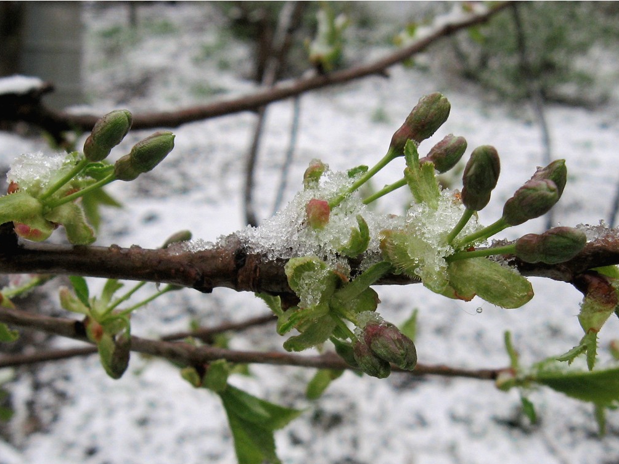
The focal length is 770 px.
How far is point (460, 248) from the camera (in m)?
0.120
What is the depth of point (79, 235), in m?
0.136
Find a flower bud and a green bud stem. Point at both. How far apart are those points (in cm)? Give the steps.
Flower bud: at (550, 245), depth ~ 11.3 cm
Green bud stem: at (79, 193), depth ~ 12.9 cm
Gap in the image plane ~ 7.5 cm
Depth gap = 12.9 - 11.3 = 1.6 cm
Straight-line distance = sqrt(gap in the image plane**2 + depth gap**2) = sqrt(7.5**2 + 1.6**2) = 7.7 cm
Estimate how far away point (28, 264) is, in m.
0.137
